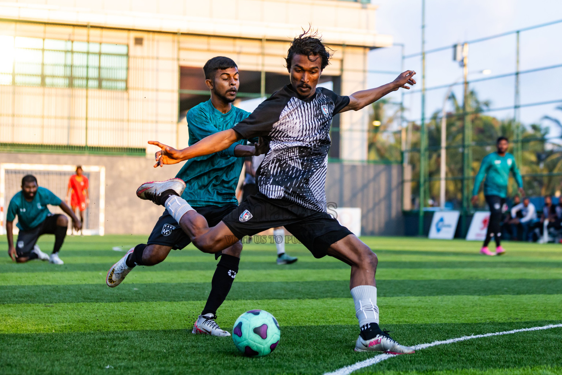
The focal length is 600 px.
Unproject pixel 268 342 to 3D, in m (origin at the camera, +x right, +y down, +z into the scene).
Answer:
(-0.08, 0.95, 3.71)

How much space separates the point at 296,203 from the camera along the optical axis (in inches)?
154

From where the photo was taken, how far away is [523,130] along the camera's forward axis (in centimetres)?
2188

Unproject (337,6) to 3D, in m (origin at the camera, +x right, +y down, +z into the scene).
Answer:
(2.62, -8.34, 27.83)

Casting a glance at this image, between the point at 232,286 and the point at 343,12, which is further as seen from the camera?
the point at 343,12

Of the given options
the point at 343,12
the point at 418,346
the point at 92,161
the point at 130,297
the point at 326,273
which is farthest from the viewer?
the point at 343,12

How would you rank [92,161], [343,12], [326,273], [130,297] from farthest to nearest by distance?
[343,12] > [92,161] > [326,273] > [130,297]

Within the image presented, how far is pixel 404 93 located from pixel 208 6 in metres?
9.57

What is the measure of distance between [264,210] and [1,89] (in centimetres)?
2254

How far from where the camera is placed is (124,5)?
25219 millimetres

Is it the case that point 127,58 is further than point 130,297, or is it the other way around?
point 127,58

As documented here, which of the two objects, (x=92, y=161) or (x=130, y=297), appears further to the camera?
(x=92, y=161)

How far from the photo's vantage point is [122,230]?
23578mm

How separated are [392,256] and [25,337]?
9.32 metres

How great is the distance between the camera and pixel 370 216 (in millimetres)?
26281

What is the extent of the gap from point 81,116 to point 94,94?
1009mm

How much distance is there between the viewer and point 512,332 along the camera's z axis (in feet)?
14.9

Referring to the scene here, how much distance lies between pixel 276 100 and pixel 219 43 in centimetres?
2291

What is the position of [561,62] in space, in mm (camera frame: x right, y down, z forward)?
(9572, -4246, 20578)

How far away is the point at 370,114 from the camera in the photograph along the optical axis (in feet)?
115

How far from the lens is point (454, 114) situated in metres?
23.8

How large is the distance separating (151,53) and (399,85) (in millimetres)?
21894

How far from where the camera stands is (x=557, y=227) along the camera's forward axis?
18656 millimetres
